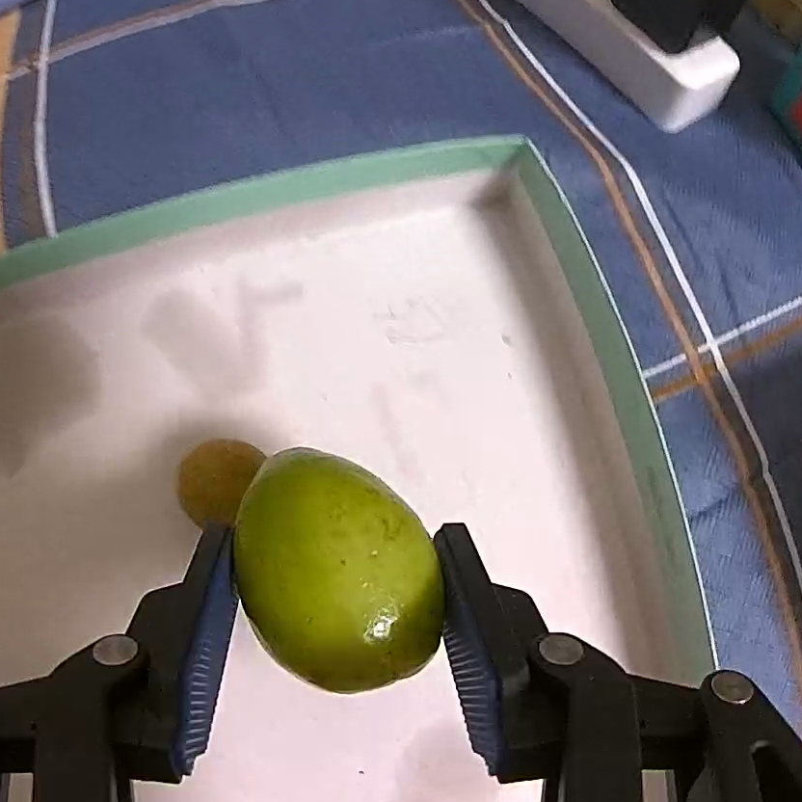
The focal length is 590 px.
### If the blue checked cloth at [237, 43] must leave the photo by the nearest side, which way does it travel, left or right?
left

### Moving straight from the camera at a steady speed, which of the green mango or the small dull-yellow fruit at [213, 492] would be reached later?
the small dull-yellow fruit

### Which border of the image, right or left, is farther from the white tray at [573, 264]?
left

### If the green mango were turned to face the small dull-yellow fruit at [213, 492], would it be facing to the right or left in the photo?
left

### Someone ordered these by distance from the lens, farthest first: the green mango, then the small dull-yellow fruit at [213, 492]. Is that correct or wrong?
wrong

